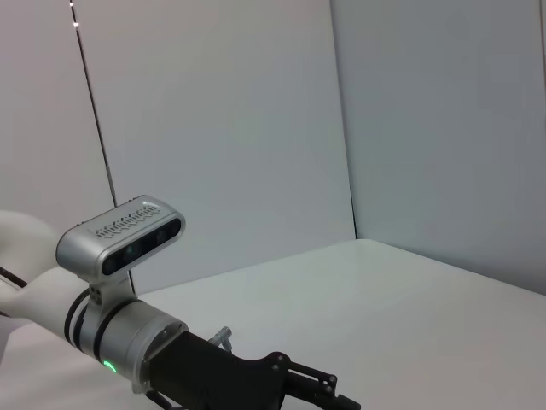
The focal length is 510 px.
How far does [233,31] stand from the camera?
813mm

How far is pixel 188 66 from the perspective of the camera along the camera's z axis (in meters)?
0.793

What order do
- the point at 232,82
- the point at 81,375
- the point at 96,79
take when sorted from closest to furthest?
the point at 81,375 < the point at 96,79 < the point at 232,82

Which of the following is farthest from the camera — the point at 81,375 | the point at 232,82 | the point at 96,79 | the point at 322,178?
the point at 322,178

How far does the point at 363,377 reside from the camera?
0.475 meters

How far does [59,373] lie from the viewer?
0.571 meters

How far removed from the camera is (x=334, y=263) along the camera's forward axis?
82.4 cm

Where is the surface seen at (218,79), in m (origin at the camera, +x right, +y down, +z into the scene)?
(-0.094, -0.199, 0.814)

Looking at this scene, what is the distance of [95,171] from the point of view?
2.501ft

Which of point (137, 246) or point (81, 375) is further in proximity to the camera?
point (81, 375)

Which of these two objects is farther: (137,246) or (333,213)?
(333,213)

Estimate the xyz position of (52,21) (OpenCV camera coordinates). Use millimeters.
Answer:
(-308, -251, 711)

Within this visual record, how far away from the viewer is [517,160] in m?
0.616

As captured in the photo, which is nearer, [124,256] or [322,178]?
[124,256]

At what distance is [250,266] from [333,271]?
0.158 m

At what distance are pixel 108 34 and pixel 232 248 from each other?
0.376 meters

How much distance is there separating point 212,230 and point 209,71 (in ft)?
0.827

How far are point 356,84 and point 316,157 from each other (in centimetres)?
14.0

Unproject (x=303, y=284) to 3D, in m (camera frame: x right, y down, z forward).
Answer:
(0.035, 0.113, 0.743)

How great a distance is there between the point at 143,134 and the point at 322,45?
0.336m

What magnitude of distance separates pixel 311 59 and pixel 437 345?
534mm

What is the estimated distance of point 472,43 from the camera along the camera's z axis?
63.6 cm

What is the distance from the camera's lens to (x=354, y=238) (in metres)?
0.952
